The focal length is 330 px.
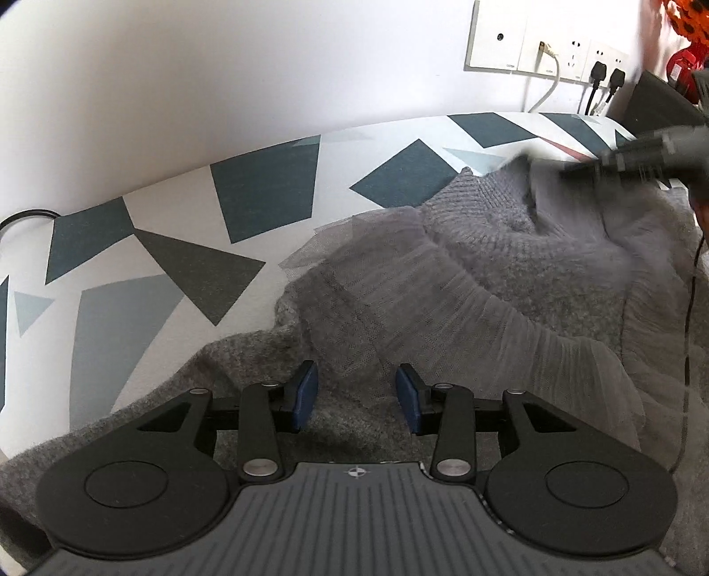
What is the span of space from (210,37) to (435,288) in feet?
0.904

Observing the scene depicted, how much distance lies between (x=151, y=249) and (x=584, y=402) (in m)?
0.307

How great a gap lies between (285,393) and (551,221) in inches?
9.24

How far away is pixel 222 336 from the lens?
18.4 centimetres

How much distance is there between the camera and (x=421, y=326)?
6.69 inches

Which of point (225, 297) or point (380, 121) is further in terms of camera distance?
point (380, 121)

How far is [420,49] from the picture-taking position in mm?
273

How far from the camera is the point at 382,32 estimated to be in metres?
0.248

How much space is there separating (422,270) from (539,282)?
0.077 metres

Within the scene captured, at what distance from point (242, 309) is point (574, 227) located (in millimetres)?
255

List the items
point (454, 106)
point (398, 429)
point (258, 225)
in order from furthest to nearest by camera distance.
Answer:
1. point (454, 106)
2. point (258, 225)
3. point (398, 429)

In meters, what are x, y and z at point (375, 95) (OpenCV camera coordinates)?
(0.021, -0.212, 0.303)

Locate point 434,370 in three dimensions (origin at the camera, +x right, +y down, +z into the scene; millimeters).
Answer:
(38, 36, 155)

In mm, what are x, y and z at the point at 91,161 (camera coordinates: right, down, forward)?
(-243, -124, 214)

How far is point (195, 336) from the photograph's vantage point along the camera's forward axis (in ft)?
0.602

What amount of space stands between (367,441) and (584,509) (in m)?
0.104

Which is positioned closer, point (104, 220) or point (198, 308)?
point (198, 308)

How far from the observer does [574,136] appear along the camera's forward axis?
353 millimetres

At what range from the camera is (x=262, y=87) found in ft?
0.850

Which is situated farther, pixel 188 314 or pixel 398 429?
pixel 188 314

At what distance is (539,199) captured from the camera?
240mm

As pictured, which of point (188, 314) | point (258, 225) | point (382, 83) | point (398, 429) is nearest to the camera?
point (398, 429)

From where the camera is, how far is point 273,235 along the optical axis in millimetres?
227
